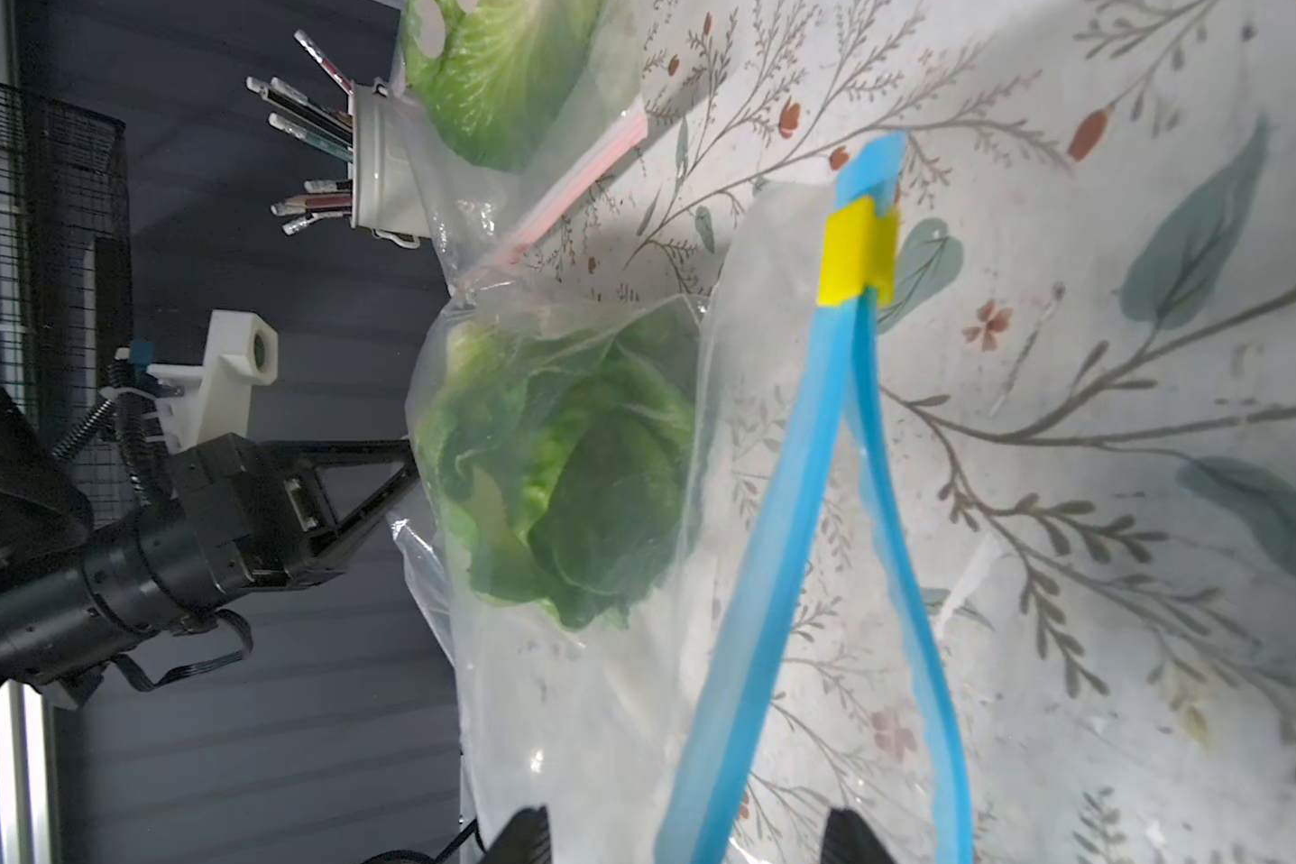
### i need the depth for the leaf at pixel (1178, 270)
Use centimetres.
Depth: 11 centimetres.

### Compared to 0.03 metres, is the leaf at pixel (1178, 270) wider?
No.

